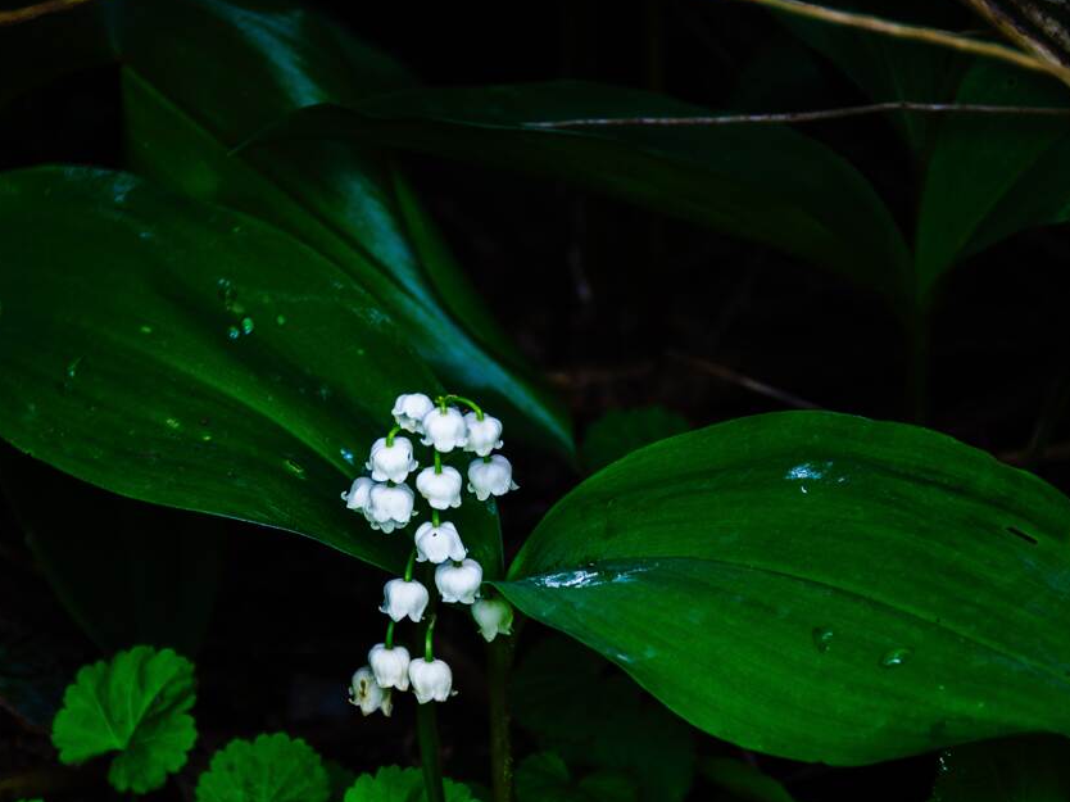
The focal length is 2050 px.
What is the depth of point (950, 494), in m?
0.40
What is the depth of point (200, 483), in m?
0.42
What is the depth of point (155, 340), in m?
0.45
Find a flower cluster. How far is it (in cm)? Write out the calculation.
Pixel: (430, 537)
Edge pixels: (388, 714), (444, 395)
Apparent size = √((444 - 388)² + (714 - 395)²) = 324 px
Physical size ≈ 6.4 cm
Depth = focal length · physical size / apparent size = 2050 · 6.4 / 324 = 40.5 cm
